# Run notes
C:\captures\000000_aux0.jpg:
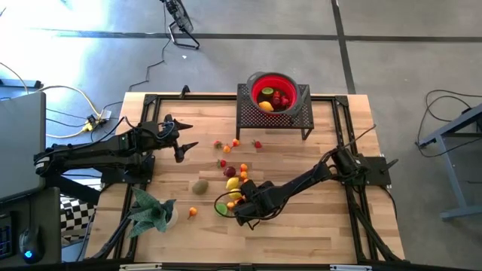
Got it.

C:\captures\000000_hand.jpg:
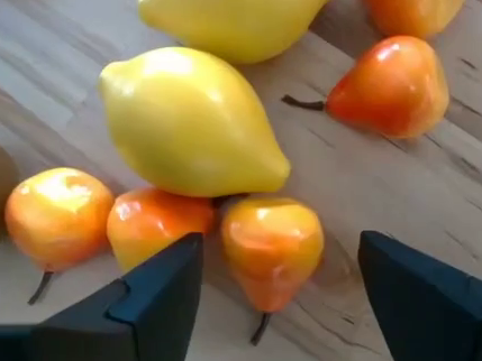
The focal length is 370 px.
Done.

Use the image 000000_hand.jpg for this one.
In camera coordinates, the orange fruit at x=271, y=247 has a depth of 103 mm.
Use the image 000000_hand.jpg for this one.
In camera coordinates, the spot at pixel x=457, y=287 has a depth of 68 mm.
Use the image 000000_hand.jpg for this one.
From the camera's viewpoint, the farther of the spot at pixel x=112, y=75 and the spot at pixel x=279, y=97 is the spot at pixel x=279, y=97.
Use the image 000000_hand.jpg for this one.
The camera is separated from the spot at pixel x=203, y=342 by 126 mm.
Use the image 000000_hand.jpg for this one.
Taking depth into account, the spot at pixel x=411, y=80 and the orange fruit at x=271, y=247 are 62 mm apart.
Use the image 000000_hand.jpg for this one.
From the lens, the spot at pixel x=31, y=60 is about 148 mm away.
